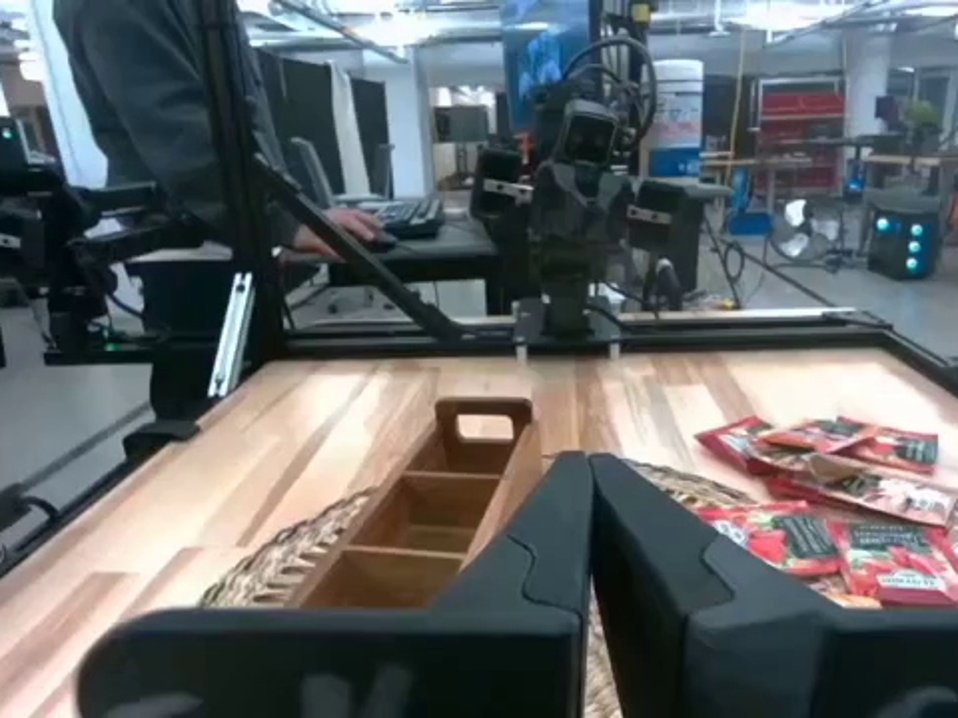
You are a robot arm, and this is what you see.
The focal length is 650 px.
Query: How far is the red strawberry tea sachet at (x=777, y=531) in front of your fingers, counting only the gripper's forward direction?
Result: Roughly 0.24 metres
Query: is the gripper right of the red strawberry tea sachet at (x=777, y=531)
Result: No
